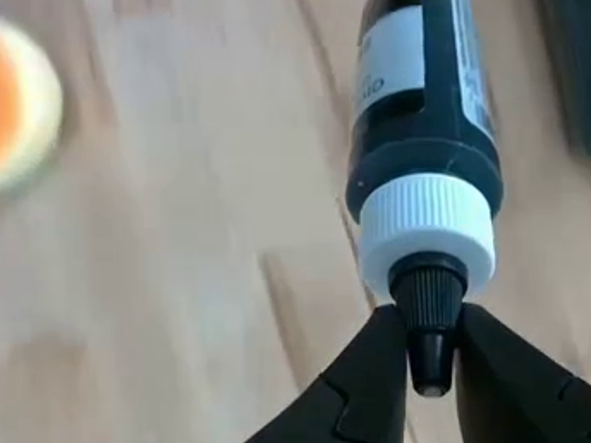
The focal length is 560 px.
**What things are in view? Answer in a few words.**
Dark bottle, round orange-and-white object, dark object at the edge, black gripper, wooden surface

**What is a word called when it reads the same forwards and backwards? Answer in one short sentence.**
It is called a palindrome.

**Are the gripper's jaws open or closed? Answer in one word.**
Open

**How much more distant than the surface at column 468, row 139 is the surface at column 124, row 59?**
Approx. 176 mm.

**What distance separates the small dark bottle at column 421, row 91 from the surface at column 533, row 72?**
Approx. 174 mm.

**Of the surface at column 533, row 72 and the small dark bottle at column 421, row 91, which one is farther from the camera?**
The surface at column 533, row 72.

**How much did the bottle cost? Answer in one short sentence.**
I can't tell the bottle's price from the photo.

